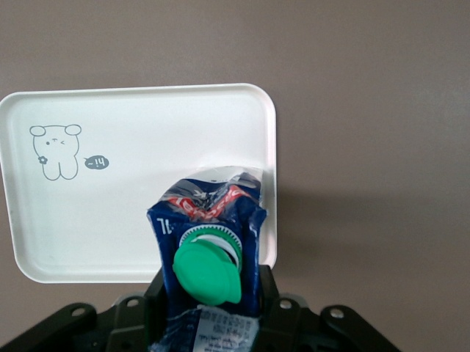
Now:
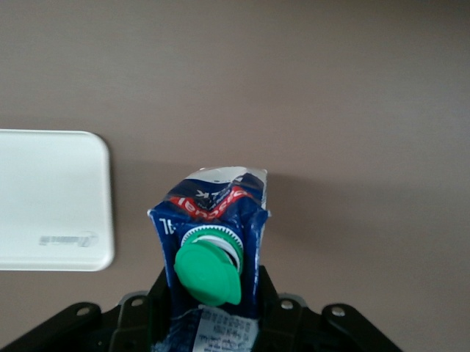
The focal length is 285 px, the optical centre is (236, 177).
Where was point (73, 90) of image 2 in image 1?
[226, 30]
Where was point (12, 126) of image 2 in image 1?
[144, 85]
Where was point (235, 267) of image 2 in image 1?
moved
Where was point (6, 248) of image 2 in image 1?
[131, 252]
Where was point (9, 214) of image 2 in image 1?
[136, 206]
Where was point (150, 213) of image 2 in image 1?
moved
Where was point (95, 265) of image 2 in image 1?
hidden
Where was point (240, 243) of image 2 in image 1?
moved
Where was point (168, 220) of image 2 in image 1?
moved
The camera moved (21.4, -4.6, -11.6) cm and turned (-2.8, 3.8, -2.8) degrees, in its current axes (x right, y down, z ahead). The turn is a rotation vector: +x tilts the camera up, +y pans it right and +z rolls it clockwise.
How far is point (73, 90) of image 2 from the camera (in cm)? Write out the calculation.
Match in image 1: (226, 30)
Lens distortion: small
Corrected for the turn = (226, 30) rotated by (2.8, -3.8, 2.8) degrees = (214, 11)
Shift in x = 214 - 73 = 141 px
Pixels from centre = 214 - 236 = -22 px
Depth = (focal length × move right - pixels from centre × move ahead) / shift = (285 × 21.4 - (-22) × (-11.6)) / 141 = (6099 - 255.2) / 141 = 5843.8 / 141 = 41.4 cm
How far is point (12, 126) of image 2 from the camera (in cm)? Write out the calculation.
Match in image 1: (144, 85)
Lens distortion: small
Corrected for the turn = (144, 85) rotated by (2.8, -3.8, 2.8) degrees = (126, 62)
Shift in x = 126 - 12 = 114 px
Pixels from centre = 126 - 236 = -110 px
Depth = (focal length × move right - pixels from centre × move ahead) / shift = (285 × 21.4 - (-110) × (-11.6)) / 114 = (6099 - 1276) / 114 = 4823 / 114 = 42.3 cm
